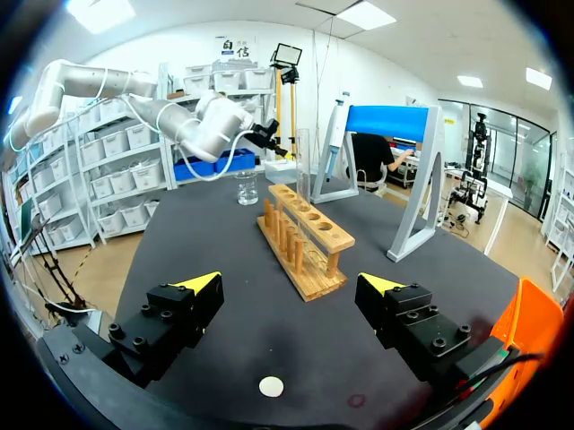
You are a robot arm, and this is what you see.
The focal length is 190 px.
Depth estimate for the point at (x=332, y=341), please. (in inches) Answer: 6.9 inches
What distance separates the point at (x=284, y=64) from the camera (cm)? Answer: 146.9 centimeters
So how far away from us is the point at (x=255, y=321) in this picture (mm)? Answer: 204 millimeters
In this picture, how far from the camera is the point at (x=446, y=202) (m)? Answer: 1.607 meters
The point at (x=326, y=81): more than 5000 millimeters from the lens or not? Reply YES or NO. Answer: NO
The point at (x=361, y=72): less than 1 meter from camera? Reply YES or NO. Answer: NO
